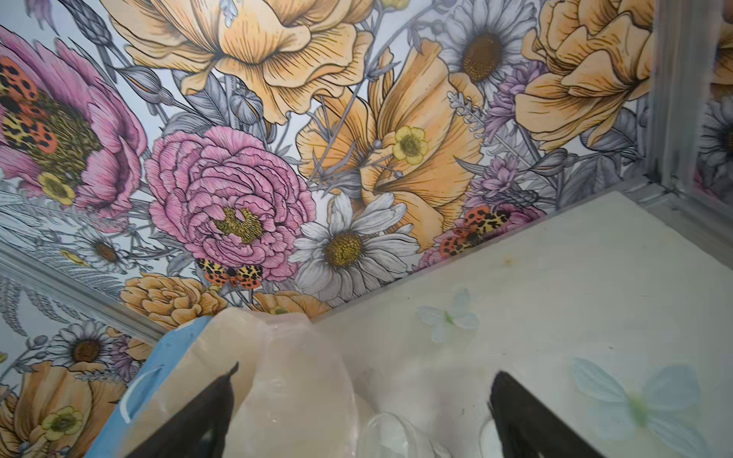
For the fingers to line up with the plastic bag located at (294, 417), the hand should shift 2.5 inches left.
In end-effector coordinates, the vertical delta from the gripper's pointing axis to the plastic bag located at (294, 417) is 6.4 inches down.
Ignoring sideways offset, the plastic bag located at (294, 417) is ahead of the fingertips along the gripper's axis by 3.3 inches.
